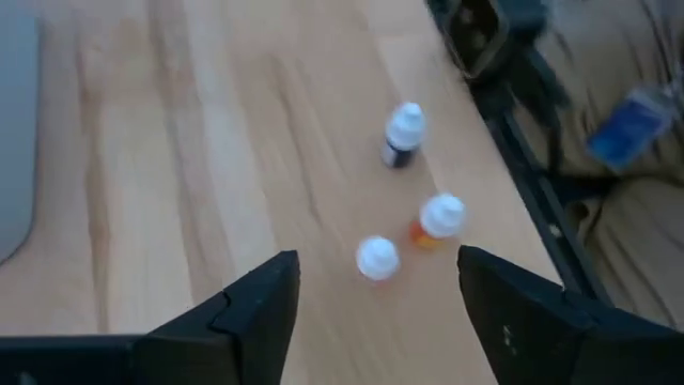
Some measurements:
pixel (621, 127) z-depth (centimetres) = 49
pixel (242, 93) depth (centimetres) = 21
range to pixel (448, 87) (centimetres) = 21
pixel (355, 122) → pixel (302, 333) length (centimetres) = 12
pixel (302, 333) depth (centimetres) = 16
